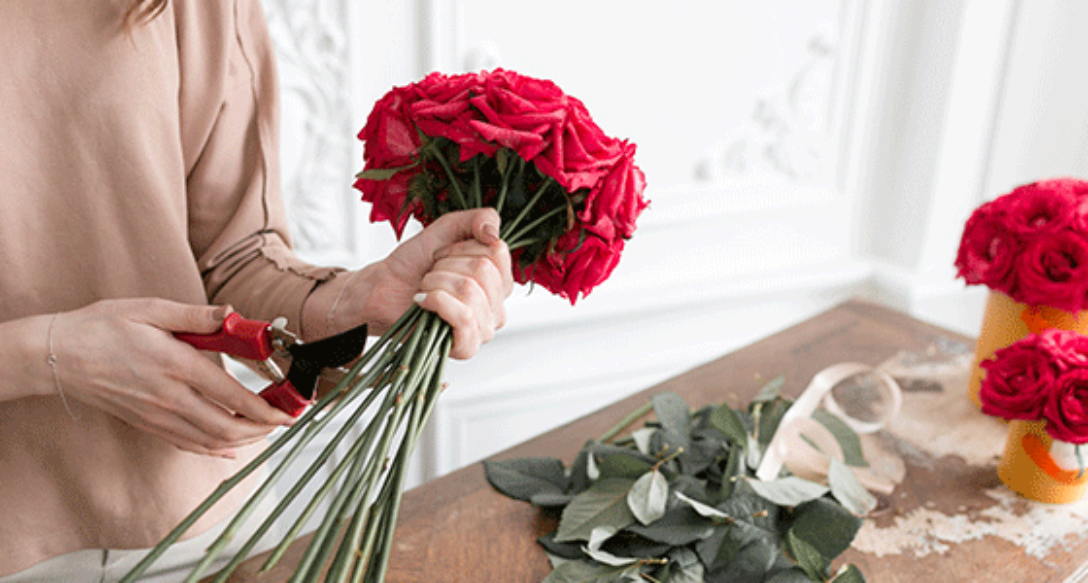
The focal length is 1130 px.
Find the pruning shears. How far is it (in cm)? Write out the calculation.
Position in the image: (282, 356)
Endpoints: (175, 335), (346, 364)
Apparent size = sqrt((346 - 175)^2 + (364 - 335)^2) = 173 px
Physical size ≈ 12.1 cm
Distance from the camera = focal length * physical size / apparent size = 1130 * 12.1 / 173 = 79.0 cm
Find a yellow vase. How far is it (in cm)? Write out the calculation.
Position in the image: (1040, 465)
Endpoints: (1007, 438), (1081, 496)
Apparent size = sqrt((1081 - 1007)^2 + (496 - 438)^2) = 94 px
Physical size ≈ 9.0 cm
Distance from the camera = focal length * physical size / apparent size = 1130 * 9.0 / 94 = 108.2 cm
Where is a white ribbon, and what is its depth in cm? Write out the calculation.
Position in the image: (818, 434)
Endpoints: (760, 479), (890, 377)
Apparent size = sqrt((890 - 760)^2 + (479 - 377)^2) = 165 px
Physical size ≈ 16.1 cm
Distance from the camera = focal length * physical size / apparent size = 1130 * 16.1 / 165 = 110.3 cm
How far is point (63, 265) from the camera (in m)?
0.93
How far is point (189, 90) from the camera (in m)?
0.96
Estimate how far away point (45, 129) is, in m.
0.90
